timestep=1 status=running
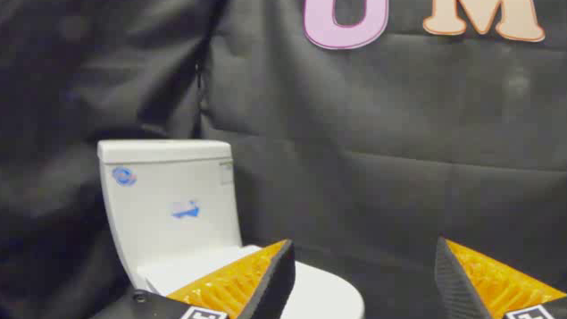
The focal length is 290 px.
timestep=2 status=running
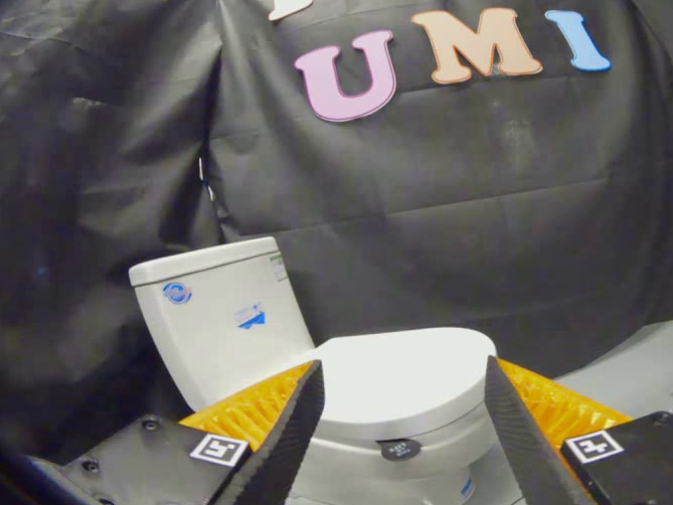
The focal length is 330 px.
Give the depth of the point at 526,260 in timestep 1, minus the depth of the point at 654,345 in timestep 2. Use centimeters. -9.6 centimetres.
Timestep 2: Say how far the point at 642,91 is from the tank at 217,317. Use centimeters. 130.6 centimetres.
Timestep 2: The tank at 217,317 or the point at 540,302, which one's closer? The tank at 217,317.
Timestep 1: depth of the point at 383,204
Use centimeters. 73.4 centimetres.
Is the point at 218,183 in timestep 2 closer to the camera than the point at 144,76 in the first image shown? No.
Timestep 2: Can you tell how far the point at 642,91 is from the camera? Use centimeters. 53.6 centimetres.
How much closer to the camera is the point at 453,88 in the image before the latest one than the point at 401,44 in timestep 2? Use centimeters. 15.8 centimetres.
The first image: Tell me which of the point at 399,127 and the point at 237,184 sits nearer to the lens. The point at 399,127.
